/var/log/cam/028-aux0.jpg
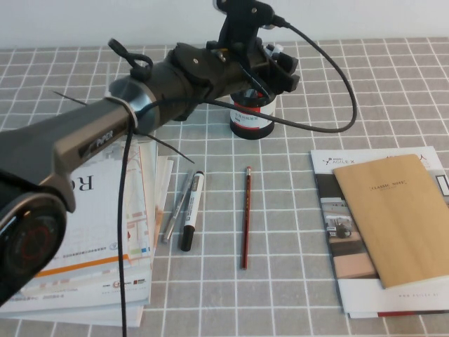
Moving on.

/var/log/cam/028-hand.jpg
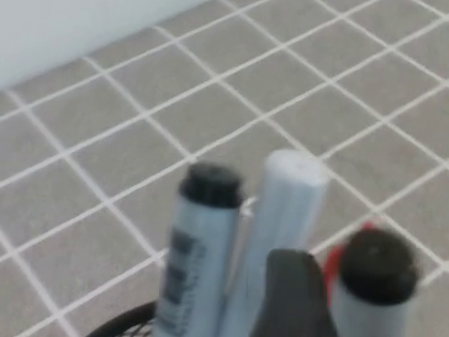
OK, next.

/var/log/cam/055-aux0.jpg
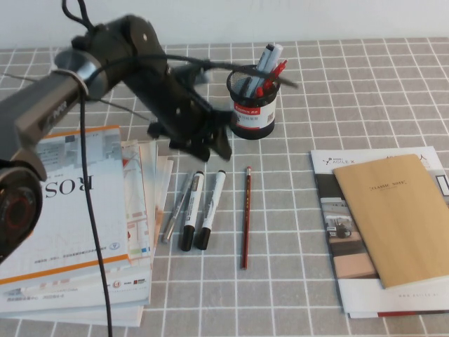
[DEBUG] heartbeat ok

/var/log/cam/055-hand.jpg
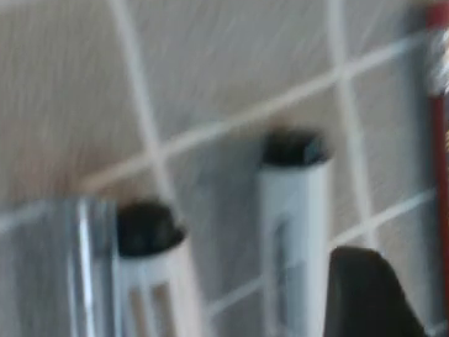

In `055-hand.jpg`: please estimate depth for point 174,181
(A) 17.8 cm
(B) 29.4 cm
A
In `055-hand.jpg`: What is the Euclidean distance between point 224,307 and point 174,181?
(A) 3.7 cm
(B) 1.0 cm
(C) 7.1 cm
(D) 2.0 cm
A
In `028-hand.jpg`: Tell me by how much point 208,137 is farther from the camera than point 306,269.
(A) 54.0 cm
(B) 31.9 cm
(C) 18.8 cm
B
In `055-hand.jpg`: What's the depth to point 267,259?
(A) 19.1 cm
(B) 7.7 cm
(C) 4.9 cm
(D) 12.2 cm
A
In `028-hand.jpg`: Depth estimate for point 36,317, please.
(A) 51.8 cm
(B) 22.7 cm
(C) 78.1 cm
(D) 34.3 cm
D
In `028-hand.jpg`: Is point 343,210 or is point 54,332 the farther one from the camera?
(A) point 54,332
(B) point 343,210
B
